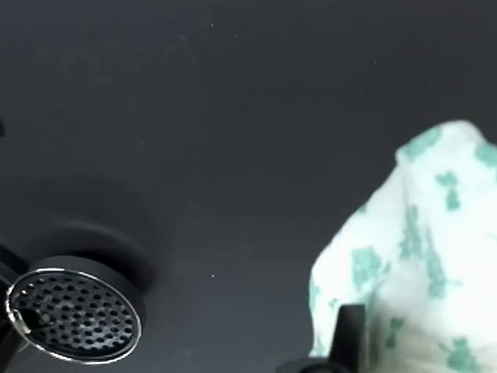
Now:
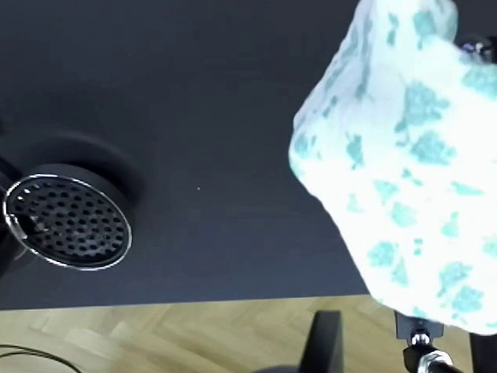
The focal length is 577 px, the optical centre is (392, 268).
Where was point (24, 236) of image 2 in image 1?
[28, 331]
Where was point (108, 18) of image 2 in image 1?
[120, 108]
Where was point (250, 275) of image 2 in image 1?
[266, 362]
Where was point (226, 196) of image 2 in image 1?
[242, 282]
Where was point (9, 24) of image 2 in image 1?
[17, 116]
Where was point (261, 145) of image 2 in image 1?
[279, 231]
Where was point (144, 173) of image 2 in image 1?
[155, 261]
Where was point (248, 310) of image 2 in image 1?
hidden
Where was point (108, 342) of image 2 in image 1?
out of view
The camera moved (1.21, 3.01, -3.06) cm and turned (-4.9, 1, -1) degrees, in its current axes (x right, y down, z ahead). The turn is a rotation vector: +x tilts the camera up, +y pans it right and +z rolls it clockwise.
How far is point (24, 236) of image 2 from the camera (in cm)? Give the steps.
Match in image 1: (28, 331)
Lens distortion: small
Without the rotation = (28, 331) rotated by (4.9, -1, 1) degrees = (15, 275)
Shift in y = 275 − 236 = 39 px
Pixels from centre = 275 − 268 = 7 px
Depth = (focal length × move down − pixels from centre × move ahead) ÷ shift = (577 × 3.01 − 7 × (-3.06)) ÷ 39 = (1736.77 − (-21.42)) ÷ 39 = 1758.19 ÷ 39 = 45.1 cm
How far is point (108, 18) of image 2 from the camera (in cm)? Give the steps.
Match in image 1: (120, 108)
Lens distortion: small
Without the rotation = (120, 108) rotated by (4.9, -1, 1) degrees = (103, 47)
Shift in y = 47 − 18 = 29 px
Pixels from centre = 47 − 268 = -221 px
Depth = (focal length × move down − pixels from centre × move ahead) ÷ shift = (577 × 3.01 − (-221) × (-3.06)) ÷ 29 = (1736.77 − 676.26) ÷ 29 = 1060.51 ÷ 29 = 36.6 cm
